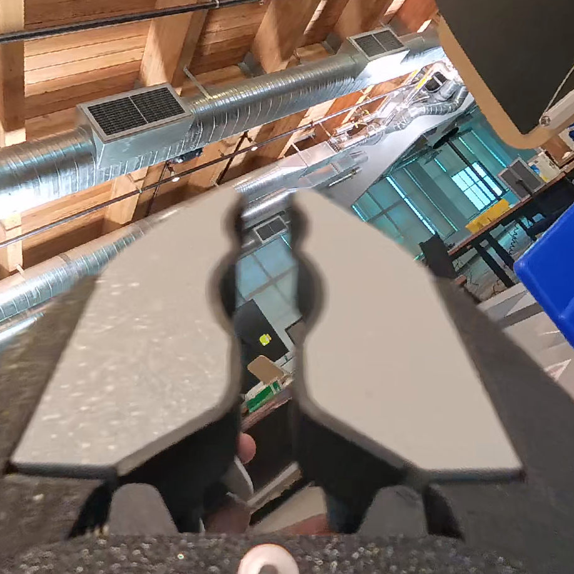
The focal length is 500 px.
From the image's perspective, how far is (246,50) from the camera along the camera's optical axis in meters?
4.518

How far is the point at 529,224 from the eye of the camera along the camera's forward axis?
196.98 inches

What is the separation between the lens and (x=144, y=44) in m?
3.668

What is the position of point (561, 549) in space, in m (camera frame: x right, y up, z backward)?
(0.030, -0.028, -0.061)

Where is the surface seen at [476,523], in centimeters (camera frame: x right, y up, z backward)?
(2.2, -2.6, -6.3)

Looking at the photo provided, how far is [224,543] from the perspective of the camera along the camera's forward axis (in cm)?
5.7

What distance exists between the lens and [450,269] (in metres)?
3.292

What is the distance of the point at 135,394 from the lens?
0.074 meters

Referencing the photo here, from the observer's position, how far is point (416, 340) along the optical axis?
0.084 metres

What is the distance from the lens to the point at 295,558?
2.18 inches

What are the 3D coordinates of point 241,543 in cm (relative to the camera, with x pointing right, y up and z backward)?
(-0.5, -2.6, -5.6)

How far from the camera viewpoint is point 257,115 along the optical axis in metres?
4.005
